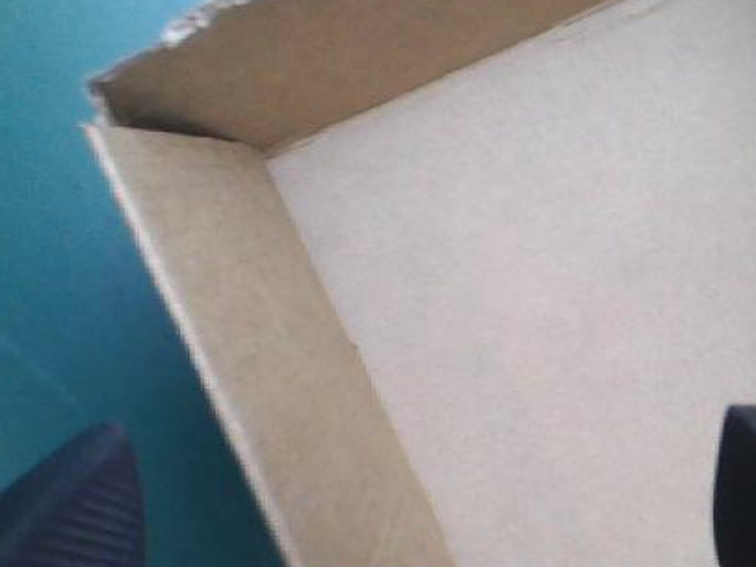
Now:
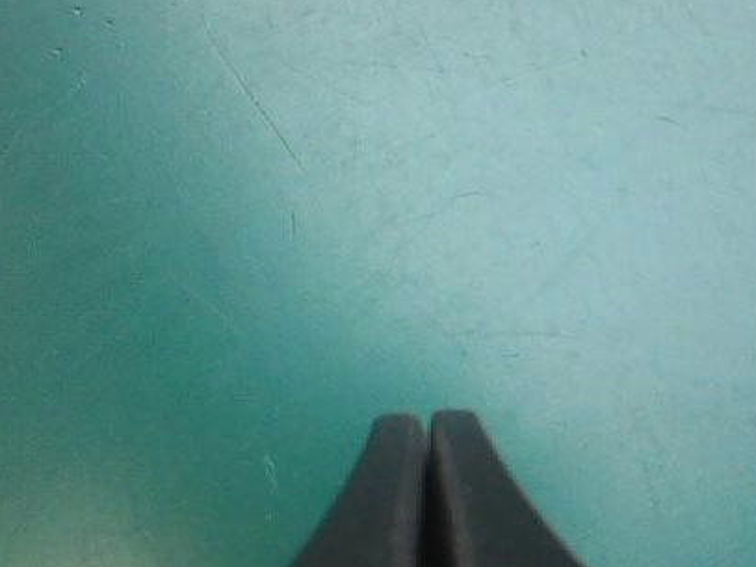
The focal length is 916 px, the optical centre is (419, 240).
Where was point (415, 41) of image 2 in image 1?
out of view
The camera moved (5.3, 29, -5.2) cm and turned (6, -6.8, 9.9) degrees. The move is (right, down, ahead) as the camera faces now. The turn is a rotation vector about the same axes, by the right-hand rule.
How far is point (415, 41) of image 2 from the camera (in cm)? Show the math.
In image 1: out of view, so can't triangulate
Depth ≈ 27.5 cm
